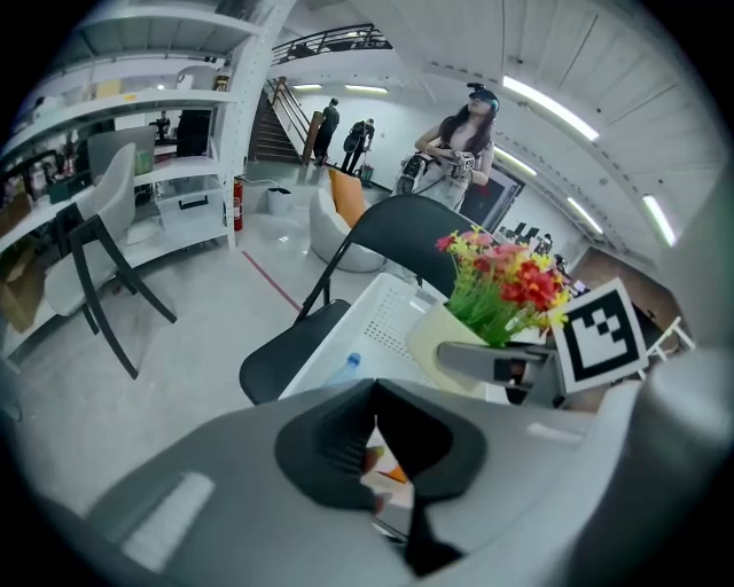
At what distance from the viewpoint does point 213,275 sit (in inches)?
33.73

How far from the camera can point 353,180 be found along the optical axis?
4.409ft

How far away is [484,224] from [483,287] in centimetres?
675.8

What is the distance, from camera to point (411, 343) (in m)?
0.220

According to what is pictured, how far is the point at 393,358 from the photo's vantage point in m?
0.451

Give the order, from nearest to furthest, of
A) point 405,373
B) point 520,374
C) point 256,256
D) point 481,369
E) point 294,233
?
point 520,374 < point 481,369 < point 405,373 < point 256,256 < point 294,233

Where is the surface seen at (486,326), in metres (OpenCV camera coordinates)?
(0.128, 0.038, 0.171)

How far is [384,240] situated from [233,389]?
80.2 centimetres

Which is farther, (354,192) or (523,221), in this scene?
(523,221)

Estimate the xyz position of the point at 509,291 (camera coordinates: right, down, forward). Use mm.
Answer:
(134, -1, 142)

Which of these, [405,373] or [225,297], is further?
[225,297]

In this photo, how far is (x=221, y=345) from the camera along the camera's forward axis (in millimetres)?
630

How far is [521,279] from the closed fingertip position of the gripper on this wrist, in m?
0.152

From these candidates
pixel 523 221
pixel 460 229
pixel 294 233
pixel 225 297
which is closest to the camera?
pixel 460 229

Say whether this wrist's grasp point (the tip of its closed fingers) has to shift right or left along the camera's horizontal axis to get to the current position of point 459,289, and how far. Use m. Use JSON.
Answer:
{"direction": "right", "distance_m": 0.097}

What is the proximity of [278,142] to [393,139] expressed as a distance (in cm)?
253.8

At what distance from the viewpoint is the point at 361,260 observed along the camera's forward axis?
1.321 m

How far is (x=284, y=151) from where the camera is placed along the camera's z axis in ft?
9.363

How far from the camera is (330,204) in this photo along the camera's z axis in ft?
3.885

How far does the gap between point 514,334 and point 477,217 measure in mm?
6788

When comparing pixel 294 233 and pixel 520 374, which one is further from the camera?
pixel 294 233

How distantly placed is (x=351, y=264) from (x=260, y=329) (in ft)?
2.656

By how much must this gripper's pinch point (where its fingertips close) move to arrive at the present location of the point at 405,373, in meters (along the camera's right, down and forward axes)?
(0.080, 0.161, 0.321)

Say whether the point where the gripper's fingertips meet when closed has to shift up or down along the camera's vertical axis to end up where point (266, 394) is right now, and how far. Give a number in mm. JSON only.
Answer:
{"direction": "down", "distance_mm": 153}

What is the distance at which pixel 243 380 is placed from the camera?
28.8 centimetres

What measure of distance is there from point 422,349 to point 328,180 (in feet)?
5.176

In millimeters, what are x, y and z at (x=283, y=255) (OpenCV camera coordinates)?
(-685, -292, 1242)
